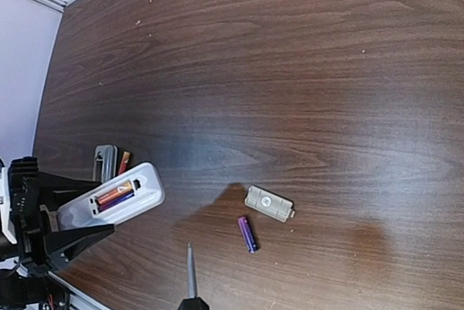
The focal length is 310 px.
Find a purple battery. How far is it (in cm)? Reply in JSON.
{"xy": [244, 225], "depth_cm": 35.3}
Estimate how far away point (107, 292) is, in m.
0.502
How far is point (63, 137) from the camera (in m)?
0.629
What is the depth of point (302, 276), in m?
0.314
